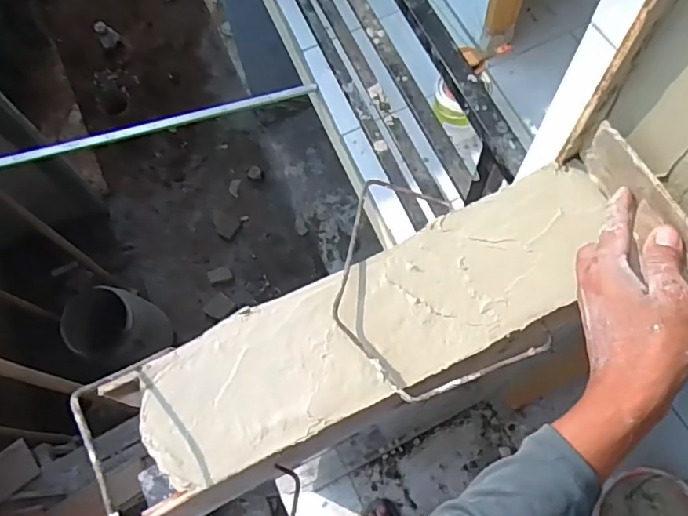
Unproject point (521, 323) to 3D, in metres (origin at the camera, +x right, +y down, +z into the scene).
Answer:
(0.145, 0.053, 0.448)

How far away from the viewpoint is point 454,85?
900 millimetres

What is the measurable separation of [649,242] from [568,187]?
0.358 feet

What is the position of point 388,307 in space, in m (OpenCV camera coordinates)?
(0.037, 0.041, 0.454)

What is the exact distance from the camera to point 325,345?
0.444 metres

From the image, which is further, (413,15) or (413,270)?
(413,15)

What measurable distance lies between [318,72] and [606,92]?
1.631 m

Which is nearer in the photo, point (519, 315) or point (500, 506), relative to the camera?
point (500, 506)

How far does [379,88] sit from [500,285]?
3.490 feet

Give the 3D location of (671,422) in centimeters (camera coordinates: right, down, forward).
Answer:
(84.4, 42.3, 141.5)

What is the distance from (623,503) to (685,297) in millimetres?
1036

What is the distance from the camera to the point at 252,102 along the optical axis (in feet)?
6.471

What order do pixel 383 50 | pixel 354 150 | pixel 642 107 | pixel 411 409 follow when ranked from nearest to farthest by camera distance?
pixel 642 107
pixel 383 50
pixel 411 409
pixel 354 150

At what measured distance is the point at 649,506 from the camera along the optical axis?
1227 millimetres

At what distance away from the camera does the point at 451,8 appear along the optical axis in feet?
6.562

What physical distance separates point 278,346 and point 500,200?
0.754ft

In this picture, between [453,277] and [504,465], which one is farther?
[453,277]

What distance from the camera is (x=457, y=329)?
44.7cm

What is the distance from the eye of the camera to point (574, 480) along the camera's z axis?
32.7cm

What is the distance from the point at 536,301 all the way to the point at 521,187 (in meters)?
0.104

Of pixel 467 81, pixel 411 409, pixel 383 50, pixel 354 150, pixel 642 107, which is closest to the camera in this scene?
pixel 642 107

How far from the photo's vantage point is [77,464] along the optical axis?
2.555 m

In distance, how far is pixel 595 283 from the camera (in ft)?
1.204
